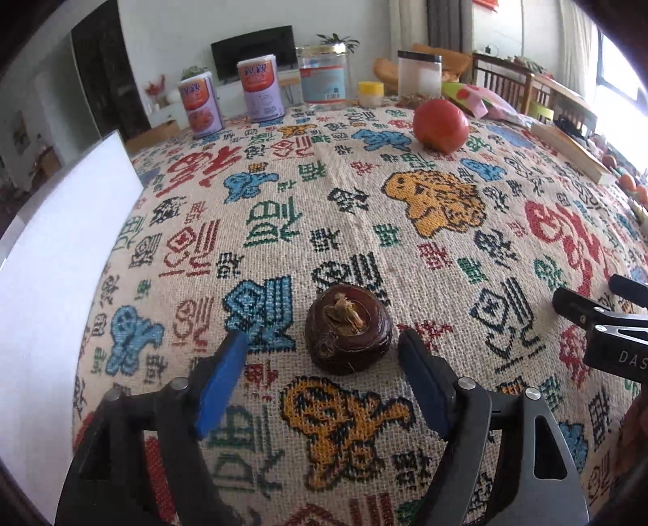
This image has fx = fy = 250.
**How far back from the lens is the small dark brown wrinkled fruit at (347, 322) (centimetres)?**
10.6 cm

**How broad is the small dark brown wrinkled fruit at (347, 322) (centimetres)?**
4.0 cm

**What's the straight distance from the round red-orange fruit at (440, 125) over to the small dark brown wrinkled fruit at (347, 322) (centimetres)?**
23.3 cm

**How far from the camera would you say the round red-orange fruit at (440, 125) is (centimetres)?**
21.1 cm

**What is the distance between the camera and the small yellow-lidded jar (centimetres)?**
35.7 cm

